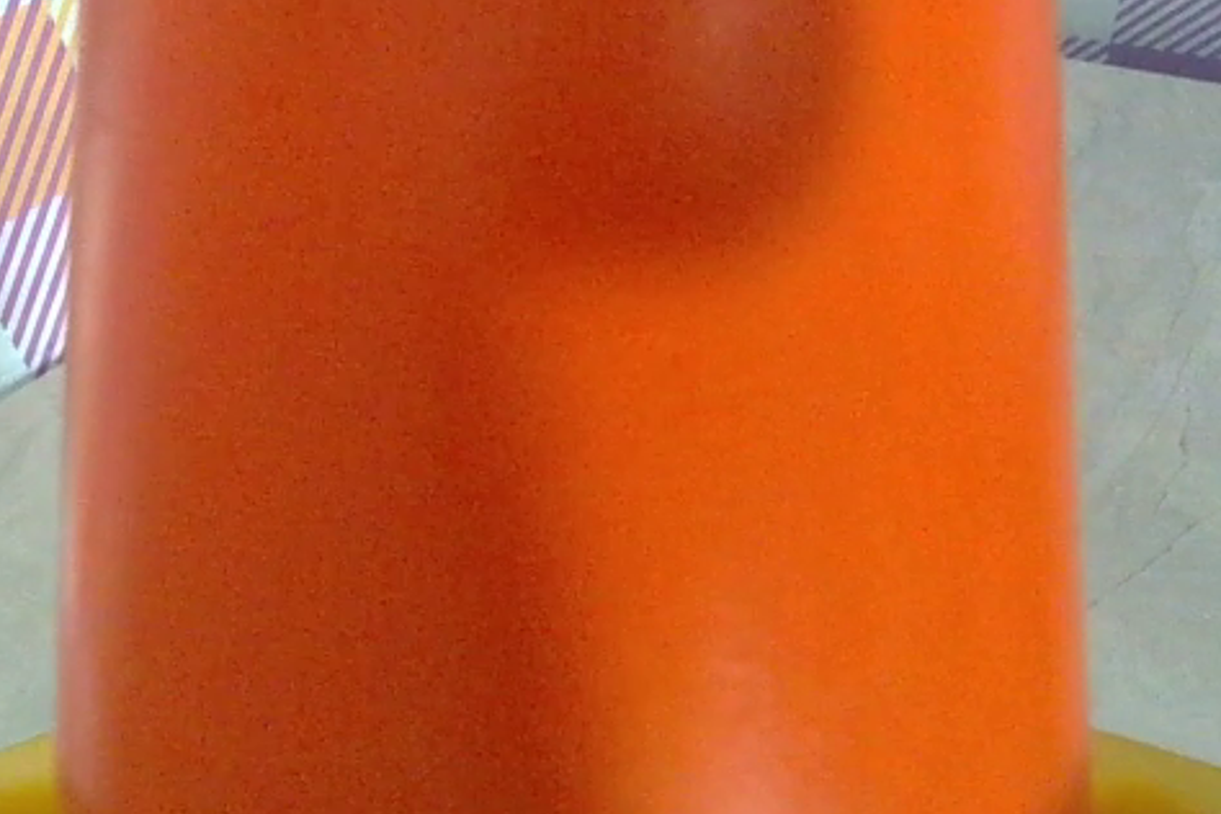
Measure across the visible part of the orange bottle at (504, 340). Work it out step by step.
True size ≈ 5.7 cm
Endpoints: (73, 340), (1067, 340)
Apparent size = 1067 - 73 = 994 px
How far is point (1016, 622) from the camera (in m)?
0.052
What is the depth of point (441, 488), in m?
0.049
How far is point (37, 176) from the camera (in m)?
0.491
